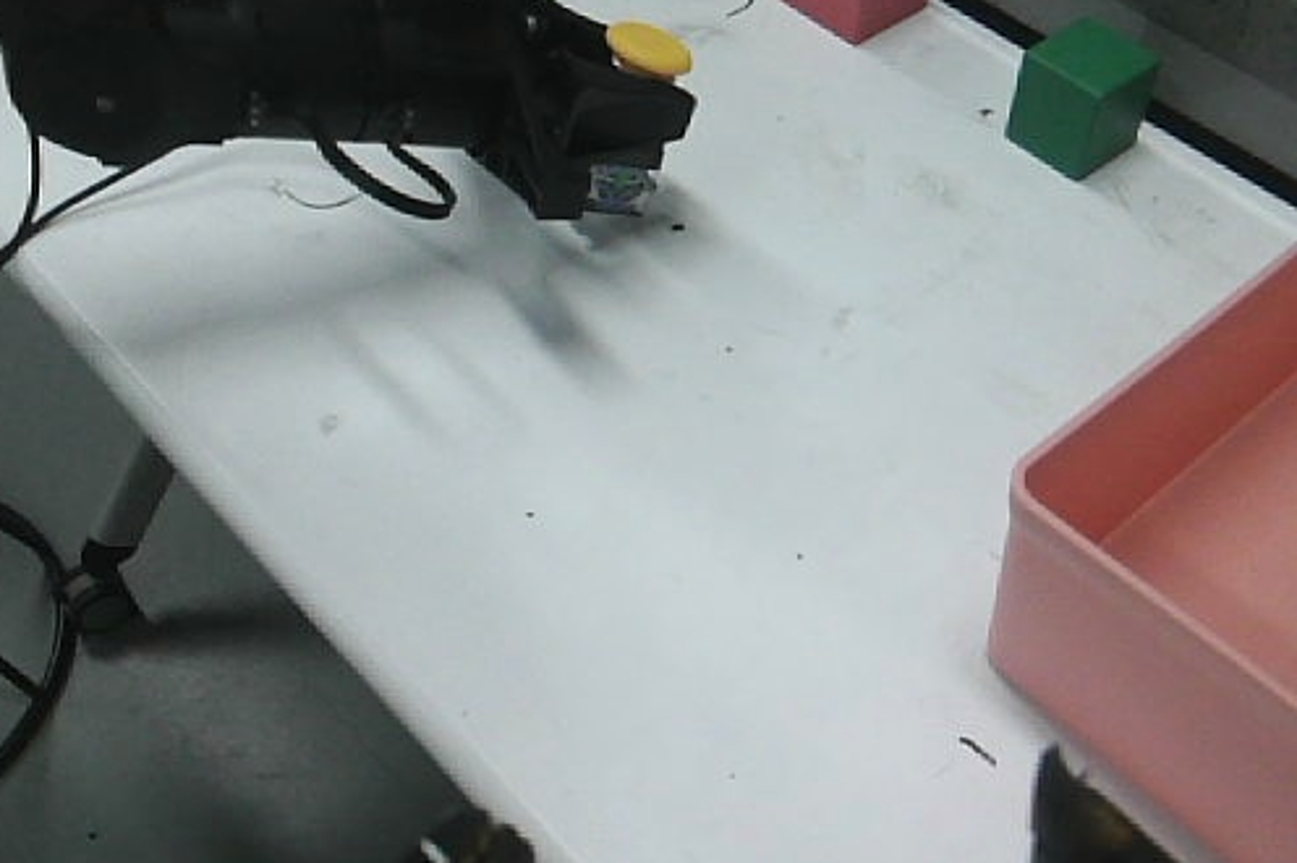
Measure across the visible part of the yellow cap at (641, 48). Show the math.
True span ≈ 3.8 cm
Edges: (608, 40), (691, 61)
Span in the image = √((691 − 608)² + (61 − 40)²) = 86 px
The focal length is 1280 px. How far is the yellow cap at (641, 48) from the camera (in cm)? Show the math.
Depth = focal length × true span ÷ span in the image = 1280 × 3.8 ÷ 86 = 56.6 cm
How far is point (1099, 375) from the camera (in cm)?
56.7
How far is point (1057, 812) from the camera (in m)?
0.108
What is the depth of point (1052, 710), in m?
0.462
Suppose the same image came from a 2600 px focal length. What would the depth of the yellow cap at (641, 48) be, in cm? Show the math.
Depth = focal length × true span ÷ span in the image = 2600 × 3.8 ÷ 86 = 114.9 cm
